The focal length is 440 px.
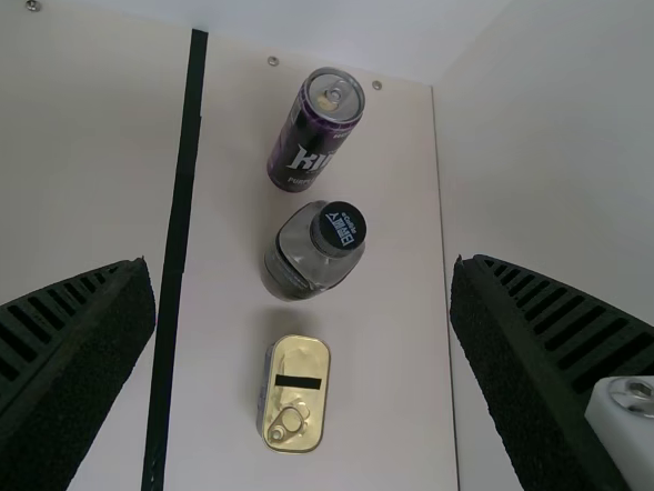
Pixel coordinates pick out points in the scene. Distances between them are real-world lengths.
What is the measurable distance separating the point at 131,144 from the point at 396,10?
326 millimetres

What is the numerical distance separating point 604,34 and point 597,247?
0.176 meters

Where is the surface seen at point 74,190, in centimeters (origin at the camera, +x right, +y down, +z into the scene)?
(-24.4, -5.3, 42.2)

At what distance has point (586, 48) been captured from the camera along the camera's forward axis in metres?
0.368

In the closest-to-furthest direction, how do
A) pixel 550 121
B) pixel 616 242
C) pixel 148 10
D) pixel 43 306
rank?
pixel 43 306 < pixel 616 242 < pixel 550 121 < pixel 148 10

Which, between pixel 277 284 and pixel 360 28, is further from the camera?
pixel 360 28

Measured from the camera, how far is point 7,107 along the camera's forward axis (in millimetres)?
424

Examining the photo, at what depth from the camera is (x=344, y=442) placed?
0.441m

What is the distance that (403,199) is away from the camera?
1.779 ft

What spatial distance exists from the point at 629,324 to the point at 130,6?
56.0 cm

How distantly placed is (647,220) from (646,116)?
7.7cm

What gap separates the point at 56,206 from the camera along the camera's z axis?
0.413 meters

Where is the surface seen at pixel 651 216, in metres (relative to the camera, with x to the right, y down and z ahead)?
(0.231, -0.021, 0.303)

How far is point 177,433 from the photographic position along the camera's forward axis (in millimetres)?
396

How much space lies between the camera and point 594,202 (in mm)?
347

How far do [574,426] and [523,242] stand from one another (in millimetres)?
388

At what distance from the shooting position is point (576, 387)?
0.228 ft

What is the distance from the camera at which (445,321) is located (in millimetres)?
515

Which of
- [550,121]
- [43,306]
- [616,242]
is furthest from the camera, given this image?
[550,121]

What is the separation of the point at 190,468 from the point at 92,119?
0.353 m

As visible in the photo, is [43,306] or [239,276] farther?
[239,276]

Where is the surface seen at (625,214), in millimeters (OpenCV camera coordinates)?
(224, -23, 321)
